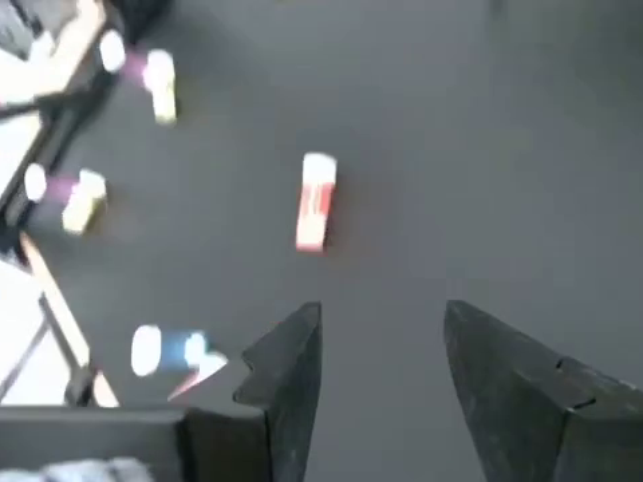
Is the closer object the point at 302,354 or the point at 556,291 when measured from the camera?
the point at 302,354

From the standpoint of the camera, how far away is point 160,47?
0.538 m

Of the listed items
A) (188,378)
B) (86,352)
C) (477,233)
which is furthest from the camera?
(86,352)

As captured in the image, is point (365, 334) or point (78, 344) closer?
point (365, 334)

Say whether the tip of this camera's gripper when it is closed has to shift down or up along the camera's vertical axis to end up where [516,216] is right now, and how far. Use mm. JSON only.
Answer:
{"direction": "up", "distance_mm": 35}

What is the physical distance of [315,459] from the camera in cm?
31.5

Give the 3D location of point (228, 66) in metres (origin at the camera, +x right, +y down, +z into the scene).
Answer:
(-0.098, -0.185, 0.463)

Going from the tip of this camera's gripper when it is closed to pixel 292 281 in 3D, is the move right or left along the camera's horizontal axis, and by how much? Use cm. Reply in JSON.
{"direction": "left", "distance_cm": 3.9}

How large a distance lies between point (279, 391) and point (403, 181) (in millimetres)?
281

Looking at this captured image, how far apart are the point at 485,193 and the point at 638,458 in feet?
0.875

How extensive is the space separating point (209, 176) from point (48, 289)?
28.3 centimetres

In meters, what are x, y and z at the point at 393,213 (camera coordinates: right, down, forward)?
(0.054, -0.021, 0.325)

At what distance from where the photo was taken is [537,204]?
10.74 inches

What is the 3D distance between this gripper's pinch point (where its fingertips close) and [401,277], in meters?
0.206

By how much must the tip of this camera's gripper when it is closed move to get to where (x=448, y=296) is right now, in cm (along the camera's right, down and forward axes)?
(7.1, 1.9, 18.2)

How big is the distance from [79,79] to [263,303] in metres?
0.417

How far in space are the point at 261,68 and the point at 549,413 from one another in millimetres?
433

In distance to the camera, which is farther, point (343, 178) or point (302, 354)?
point (343, 178)

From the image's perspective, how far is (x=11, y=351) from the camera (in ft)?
1.886

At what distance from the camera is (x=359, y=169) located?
1.146 feet

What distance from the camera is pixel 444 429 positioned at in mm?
273

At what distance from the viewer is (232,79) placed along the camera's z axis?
1.491ft

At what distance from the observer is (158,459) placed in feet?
0.119

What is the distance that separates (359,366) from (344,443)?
5.5cm

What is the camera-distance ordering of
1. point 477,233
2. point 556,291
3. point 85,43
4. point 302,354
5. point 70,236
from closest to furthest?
point 302,354, point 556,291, point 477,233, point 70,236, point 85,43

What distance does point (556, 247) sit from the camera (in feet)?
0.860

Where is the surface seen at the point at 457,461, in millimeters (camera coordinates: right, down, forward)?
(85, 138, 265)
